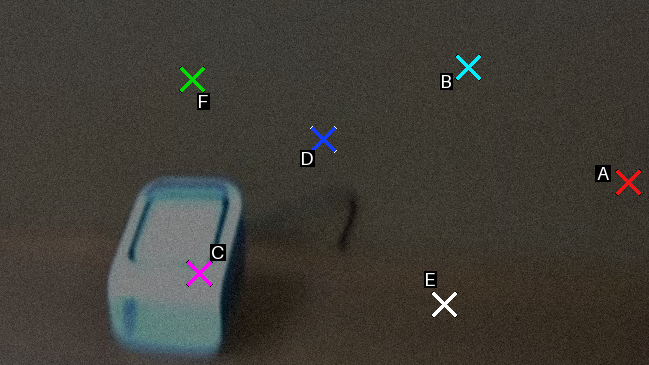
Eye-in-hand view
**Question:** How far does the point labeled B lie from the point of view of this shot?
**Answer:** Looking through the camera, the point labeled B is about 607 millimeters away.

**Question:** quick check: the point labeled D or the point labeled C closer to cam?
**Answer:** Between the point labeled D and the point labeled C, the lens is nearest to the point labeled C.

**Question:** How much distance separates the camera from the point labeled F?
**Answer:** The distance from the camera to the point labeled F is 658 millimeters.

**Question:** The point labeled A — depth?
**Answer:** The distance between the lens and the point labeled A is 628 millimeters.

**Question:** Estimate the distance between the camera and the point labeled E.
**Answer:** The distance from the camera to the point labeled E is 624 millimeters.

